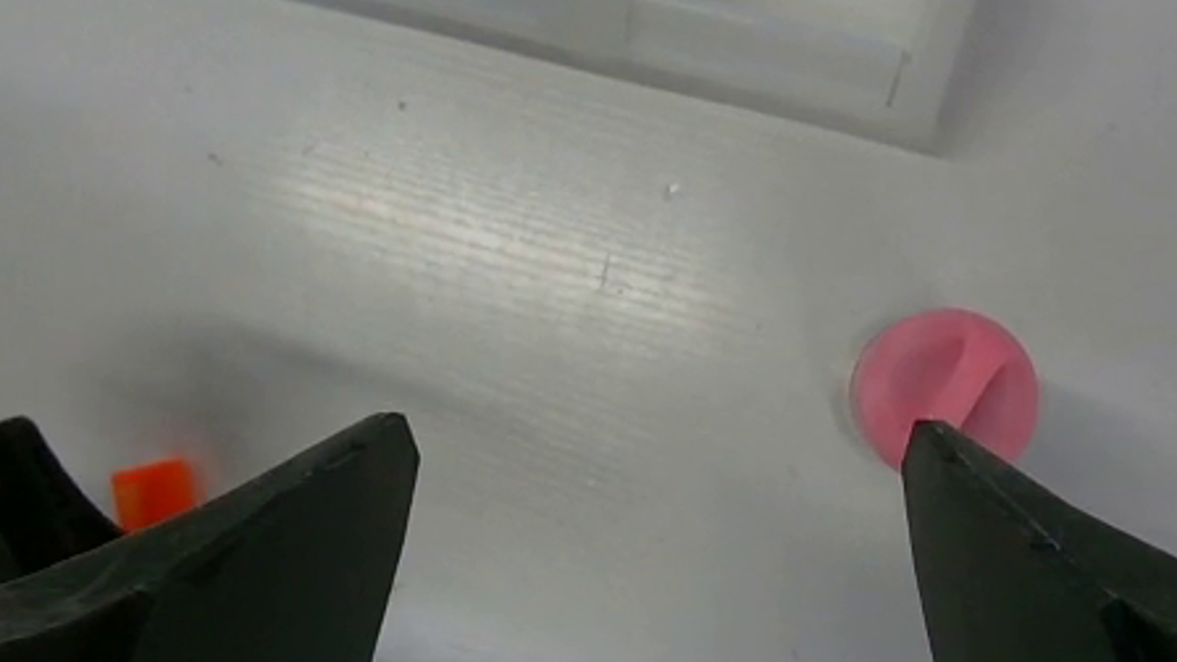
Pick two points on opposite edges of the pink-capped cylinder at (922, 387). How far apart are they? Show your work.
Real size ≈ 4.2 cm
Edges: (849, 393), (1035, 380)
Apparent size = √((1035 − 849)² + (393 − 380)²) = 186 px
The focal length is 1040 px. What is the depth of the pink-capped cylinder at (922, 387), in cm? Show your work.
Distance = focal length × real size ÷ apparent size = 1040 × 4.2 ÷ 186 = 23.5 cm
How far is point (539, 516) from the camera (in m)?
0.368
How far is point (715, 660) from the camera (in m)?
0.357
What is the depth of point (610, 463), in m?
0.366
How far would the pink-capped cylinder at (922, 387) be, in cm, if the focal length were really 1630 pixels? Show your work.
Distance = focal length × real size ÷ apparent size = 1630 × 4.2 ÷ 186 = 36.8 cm
